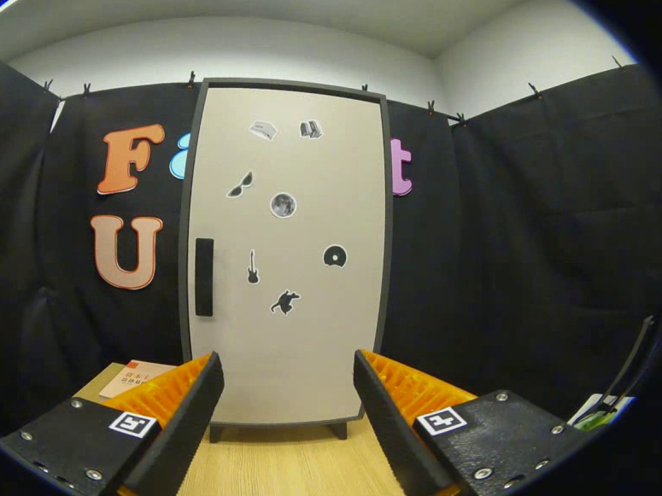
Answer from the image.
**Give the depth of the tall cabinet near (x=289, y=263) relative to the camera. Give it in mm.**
447 millimeters

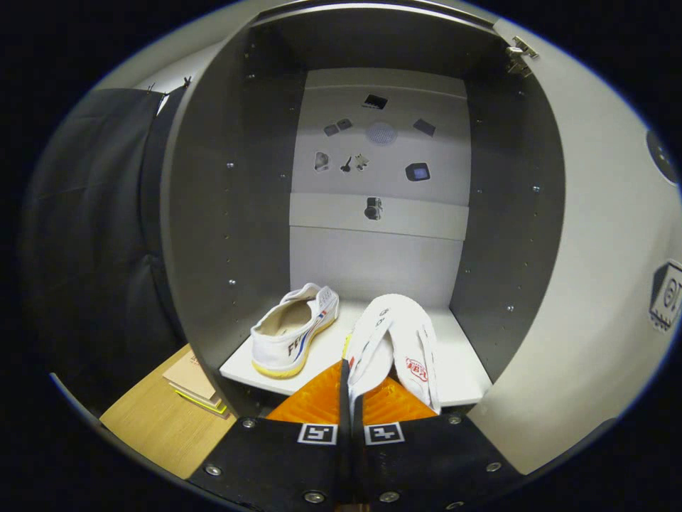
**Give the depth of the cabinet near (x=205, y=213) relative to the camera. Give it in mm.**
205 millimeters

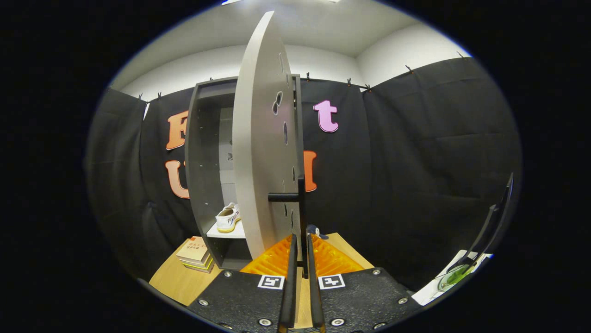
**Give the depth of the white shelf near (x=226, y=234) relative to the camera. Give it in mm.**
420 millimeters

